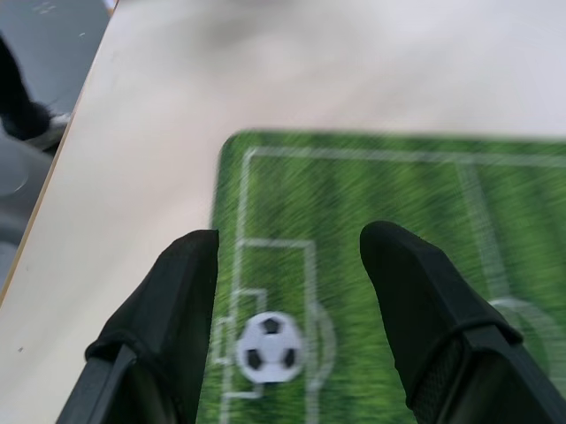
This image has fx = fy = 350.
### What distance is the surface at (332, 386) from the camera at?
That's 12.3 centimeters.

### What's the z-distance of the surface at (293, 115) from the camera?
Maybe 18.5 centimeters.

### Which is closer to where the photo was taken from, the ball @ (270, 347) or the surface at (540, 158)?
The ball @ (270, 347) is closest.

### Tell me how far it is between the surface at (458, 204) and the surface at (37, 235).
About 18.8 centimeters.

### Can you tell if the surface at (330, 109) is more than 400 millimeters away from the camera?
Nope

